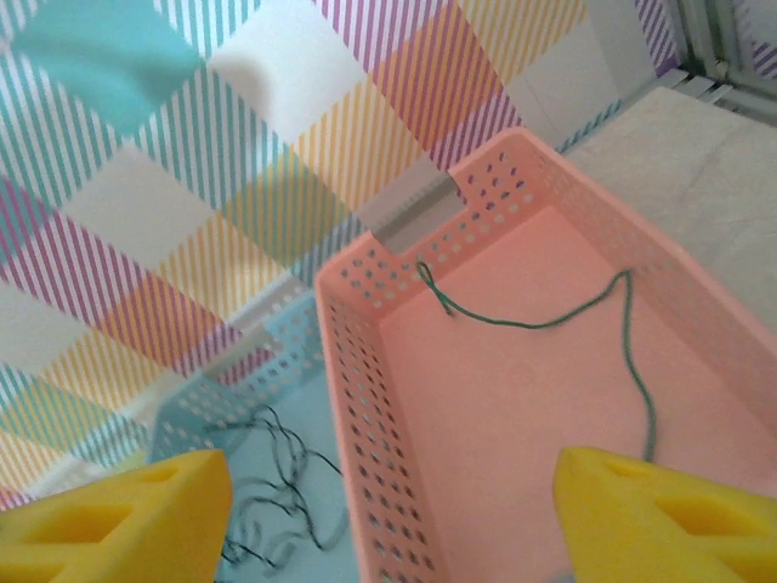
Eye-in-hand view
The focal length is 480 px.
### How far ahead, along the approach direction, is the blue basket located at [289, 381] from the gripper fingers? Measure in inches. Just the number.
12.2

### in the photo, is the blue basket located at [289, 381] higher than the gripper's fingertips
yep

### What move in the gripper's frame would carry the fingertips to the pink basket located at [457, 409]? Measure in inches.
2.0 right, then 6.3 down, then 8.2 forward

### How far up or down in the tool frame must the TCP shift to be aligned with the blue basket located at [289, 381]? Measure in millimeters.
210 down

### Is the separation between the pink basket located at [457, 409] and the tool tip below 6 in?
nope

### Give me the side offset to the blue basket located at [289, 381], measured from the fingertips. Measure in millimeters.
94 left

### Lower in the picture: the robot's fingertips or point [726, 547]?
point [726, 547]

